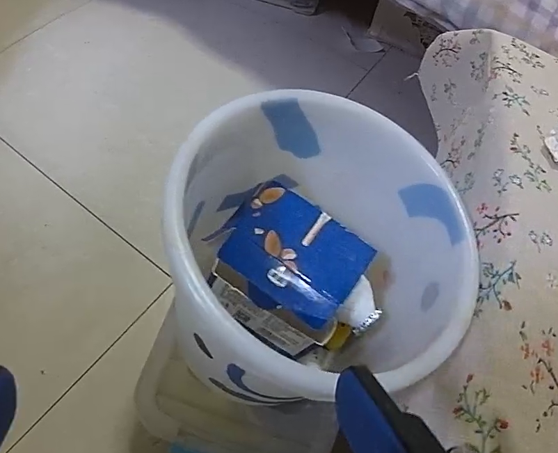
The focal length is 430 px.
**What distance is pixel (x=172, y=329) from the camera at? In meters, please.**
about 0.350m

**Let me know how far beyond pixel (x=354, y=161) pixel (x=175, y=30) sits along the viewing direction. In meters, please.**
about 0.473m

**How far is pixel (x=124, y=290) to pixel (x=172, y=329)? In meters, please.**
about 0.166m

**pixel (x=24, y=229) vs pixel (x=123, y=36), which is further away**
pixel (x=123, y=36)

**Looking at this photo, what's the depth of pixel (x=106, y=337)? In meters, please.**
about 0.452m

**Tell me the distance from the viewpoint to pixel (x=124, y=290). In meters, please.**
about 0.487m

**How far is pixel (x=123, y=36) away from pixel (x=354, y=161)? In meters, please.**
about 0.643m

